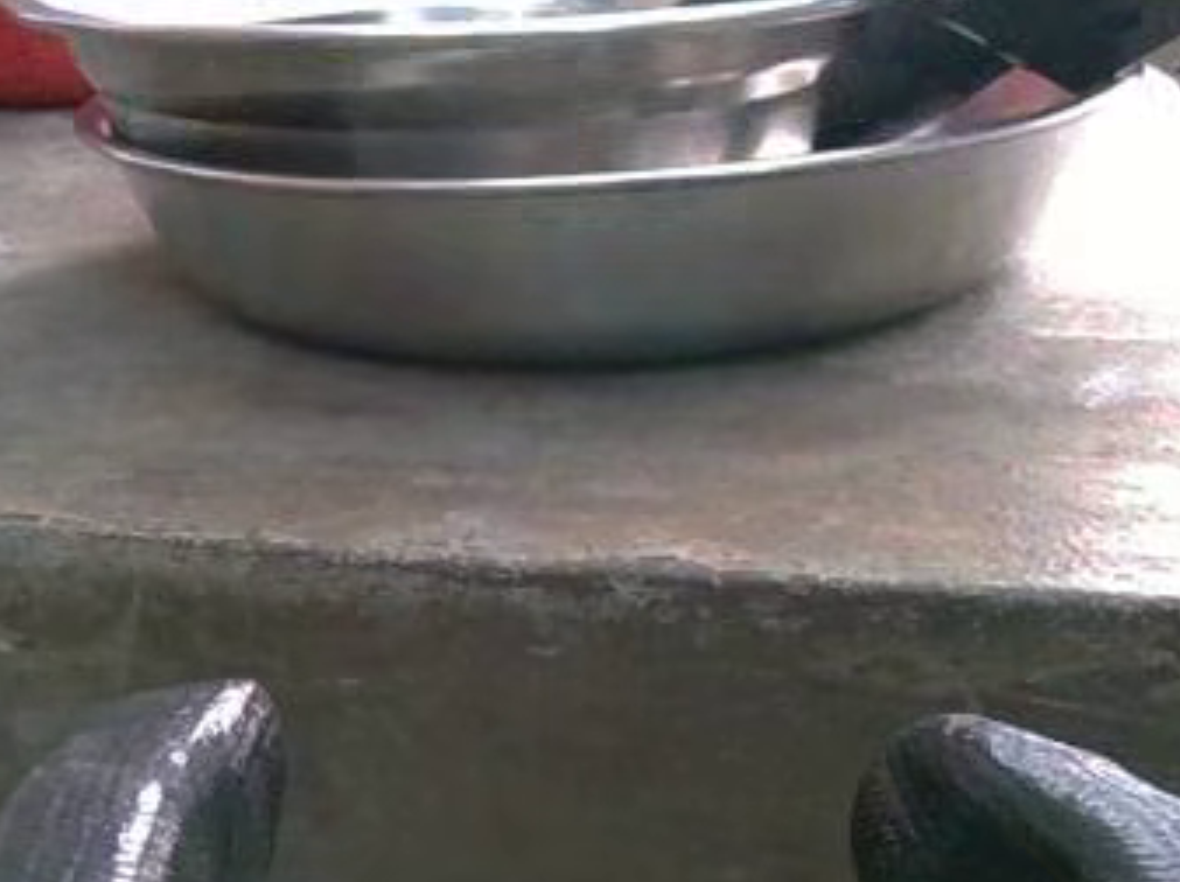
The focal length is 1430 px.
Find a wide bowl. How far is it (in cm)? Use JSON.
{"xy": [579, 271], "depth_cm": 20.8}
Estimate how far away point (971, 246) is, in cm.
22.5
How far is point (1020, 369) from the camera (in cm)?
21.0
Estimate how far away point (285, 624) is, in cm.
17.7
